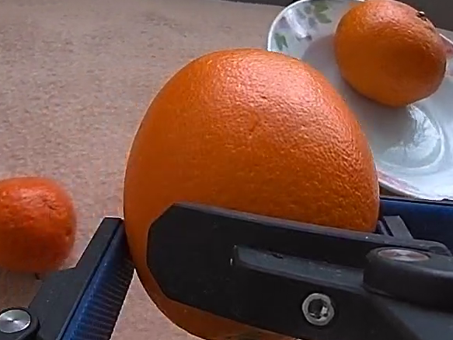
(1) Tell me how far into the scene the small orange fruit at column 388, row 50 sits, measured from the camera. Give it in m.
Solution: 0.266 metres
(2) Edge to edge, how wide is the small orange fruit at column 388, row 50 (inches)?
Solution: 2.8 inches
